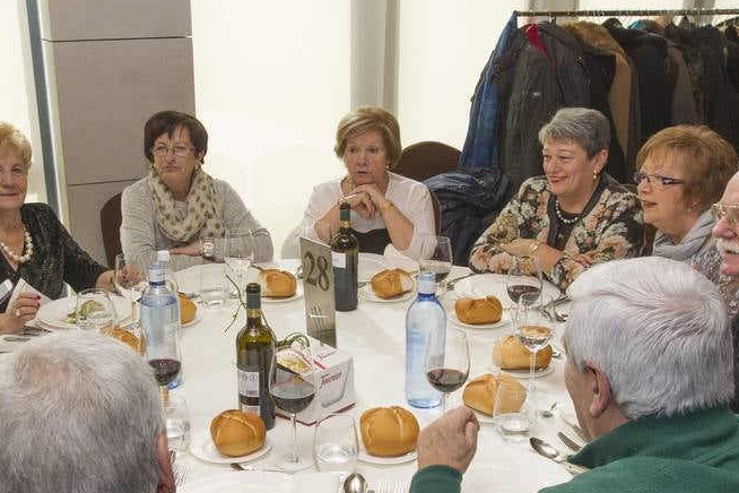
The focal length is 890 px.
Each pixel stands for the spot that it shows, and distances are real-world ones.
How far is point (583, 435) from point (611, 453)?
1.90ft

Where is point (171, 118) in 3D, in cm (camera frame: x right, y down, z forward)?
(-78, -49, 351)

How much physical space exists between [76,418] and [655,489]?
700 millimetres

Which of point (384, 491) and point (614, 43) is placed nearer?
point (384, 491)

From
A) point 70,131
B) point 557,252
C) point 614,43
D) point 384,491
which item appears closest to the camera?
point 384,491

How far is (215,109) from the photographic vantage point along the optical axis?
15.0 ft

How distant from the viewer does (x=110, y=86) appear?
3.88 m

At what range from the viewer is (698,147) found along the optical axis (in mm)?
2804

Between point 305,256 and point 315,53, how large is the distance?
8.87 ft

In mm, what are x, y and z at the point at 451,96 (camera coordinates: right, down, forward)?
(452, -834, 5219)

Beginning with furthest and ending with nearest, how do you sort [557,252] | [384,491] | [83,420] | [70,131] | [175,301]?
1. [70,131]
2. [557,252]
3. [175,301]
4. [384,491]
5. [83,420]

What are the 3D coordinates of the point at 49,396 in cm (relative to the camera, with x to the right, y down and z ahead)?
(-36, 17, 98)

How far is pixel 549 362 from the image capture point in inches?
85.2

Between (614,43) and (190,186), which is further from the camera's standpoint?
(614,43)

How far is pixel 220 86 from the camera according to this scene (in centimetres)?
455

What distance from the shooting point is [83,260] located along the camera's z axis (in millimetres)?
3225

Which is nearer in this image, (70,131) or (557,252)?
(557,252)

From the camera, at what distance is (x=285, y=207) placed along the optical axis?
487 cm

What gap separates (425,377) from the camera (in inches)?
79.5

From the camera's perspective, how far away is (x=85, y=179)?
392 centimetres

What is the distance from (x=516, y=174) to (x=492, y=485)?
275cm

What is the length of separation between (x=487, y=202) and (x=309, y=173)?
1.22 m

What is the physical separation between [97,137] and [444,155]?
1714mm
